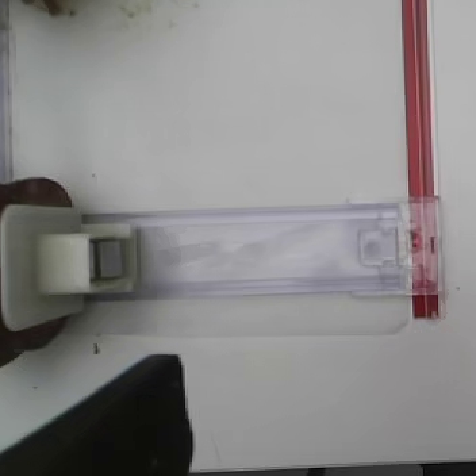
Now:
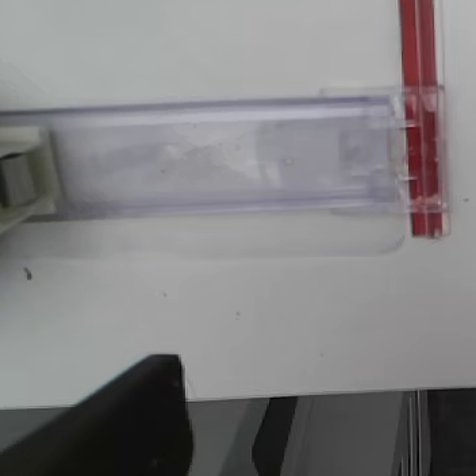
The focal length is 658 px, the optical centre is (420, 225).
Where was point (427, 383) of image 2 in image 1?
[425, 456]
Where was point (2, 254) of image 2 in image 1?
[78, 330]
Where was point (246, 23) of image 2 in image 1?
[295, 150]
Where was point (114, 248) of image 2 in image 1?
[171, 325]
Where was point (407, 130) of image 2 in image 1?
[411, 230]
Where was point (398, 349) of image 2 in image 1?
[401, 421]
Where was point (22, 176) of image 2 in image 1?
[114, 256]
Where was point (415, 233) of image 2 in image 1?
[417, 315]
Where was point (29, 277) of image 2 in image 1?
[96, 352]
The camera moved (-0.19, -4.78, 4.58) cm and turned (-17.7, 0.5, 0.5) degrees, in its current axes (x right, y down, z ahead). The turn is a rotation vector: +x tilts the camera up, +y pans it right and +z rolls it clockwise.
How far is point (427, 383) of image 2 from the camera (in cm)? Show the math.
Same point in image 1: (425, 456)
Lens distortion: small
Without the rotation = (425, 456) rotated by (17.7, -0.5, -0.5) degrees = (420, 244)
Parallax in y = 244 − 383 = -139 px
Pixels from centre = 244 − 225 = 19 px
Depth = (focal length × move down − pixels from centre × move ahead) / parallax = (658 × (-4.78) − 19 × 4.58) / (-139) = (-3145.24 − 87.02) / (-139) = -3232.26 / (-139) = 23.3 cm
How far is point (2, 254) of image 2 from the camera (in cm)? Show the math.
Same point in image 1: (78, 330)
Lens distortion: small
Without the rotation = (78, 330) rotated by (17.7, -0.5, -0.5) degrees = (71, 128)
Parallax in y = 128 − 254 = -126 px
Pixels from centre = 128 − 225 = -97 px
Depth = (focal length × move down − pixels from centre × move ahead) / parallax = (658 × (-4.78) − (-97) × 4.58) / (-126) = (-3145.24 − (-444.26)) / (-126) = -2700.98 / (-126) = 21.4 cm
